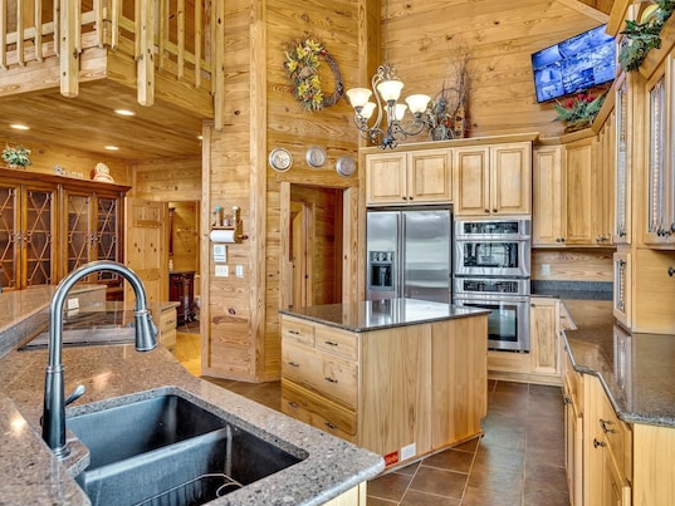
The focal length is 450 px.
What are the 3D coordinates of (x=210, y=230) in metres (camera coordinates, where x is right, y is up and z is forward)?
(-1.32, 0.24, 4.70)

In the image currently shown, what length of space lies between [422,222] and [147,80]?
284cm

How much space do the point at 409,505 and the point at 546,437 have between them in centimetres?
133

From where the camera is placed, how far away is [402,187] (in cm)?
482

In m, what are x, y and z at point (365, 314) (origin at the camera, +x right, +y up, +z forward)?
(0.19, -0.41, 2.96)

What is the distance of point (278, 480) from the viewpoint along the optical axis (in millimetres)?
876

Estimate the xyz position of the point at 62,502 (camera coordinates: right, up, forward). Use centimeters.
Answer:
(-38, -35, 64)

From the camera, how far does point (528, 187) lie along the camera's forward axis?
4275mm

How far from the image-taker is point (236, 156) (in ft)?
15.0

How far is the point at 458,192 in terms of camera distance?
4573 mm

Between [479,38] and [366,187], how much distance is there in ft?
7.13

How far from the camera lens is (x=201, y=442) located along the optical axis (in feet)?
3.89

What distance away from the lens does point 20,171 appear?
16.2 ft

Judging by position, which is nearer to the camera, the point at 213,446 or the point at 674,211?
the point at 213,446

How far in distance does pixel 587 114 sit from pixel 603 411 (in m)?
3.49

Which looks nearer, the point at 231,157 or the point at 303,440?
the point at 303,440

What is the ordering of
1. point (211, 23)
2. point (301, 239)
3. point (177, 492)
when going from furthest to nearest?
point (301, 239) → point (211, 23) → point (177, 492)

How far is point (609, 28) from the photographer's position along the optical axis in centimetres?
248

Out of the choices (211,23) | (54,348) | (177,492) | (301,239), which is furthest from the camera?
(301,239)

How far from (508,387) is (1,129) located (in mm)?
5974

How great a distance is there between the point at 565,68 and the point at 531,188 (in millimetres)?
1316

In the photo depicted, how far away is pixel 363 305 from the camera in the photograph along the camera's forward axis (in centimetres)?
336

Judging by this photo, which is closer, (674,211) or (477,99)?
(674,211)
